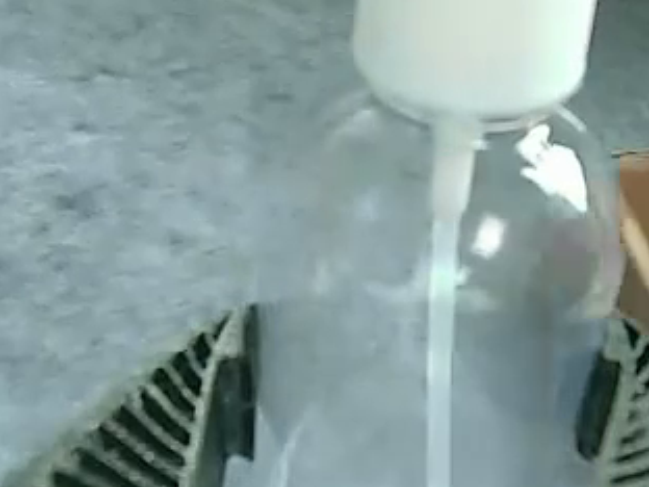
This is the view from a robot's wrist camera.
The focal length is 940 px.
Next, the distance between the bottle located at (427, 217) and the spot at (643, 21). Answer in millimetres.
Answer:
roughly 302 mm
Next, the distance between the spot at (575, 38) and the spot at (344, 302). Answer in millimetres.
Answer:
roughly 37 mm
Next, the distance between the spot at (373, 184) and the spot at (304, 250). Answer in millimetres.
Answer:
roughly 14 mm
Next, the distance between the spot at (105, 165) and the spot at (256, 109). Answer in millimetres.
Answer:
roughly 52 mm
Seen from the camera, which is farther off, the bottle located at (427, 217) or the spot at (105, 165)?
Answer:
the spot at (105, 165)
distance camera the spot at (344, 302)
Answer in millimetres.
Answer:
roughly 100 mm
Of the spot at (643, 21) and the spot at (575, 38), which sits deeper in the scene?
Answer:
the spot at (643, 21)
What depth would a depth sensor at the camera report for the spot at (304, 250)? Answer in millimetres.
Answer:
roughly 103 mm
